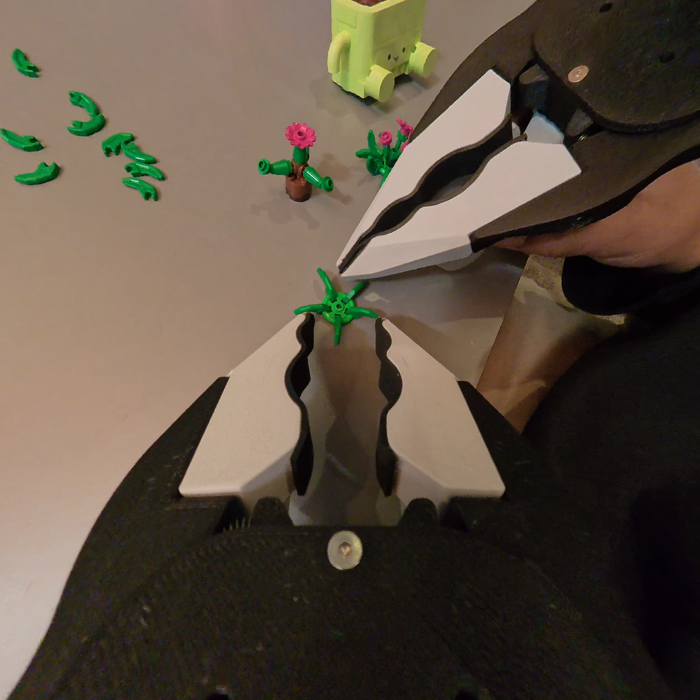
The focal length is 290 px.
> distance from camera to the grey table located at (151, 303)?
15cm
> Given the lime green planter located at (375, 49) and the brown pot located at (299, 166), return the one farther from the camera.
the lime green planter
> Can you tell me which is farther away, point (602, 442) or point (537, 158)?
point (602, 442)
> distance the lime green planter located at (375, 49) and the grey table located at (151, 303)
21cm
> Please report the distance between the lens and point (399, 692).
4cm
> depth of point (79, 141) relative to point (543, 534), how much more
11cm
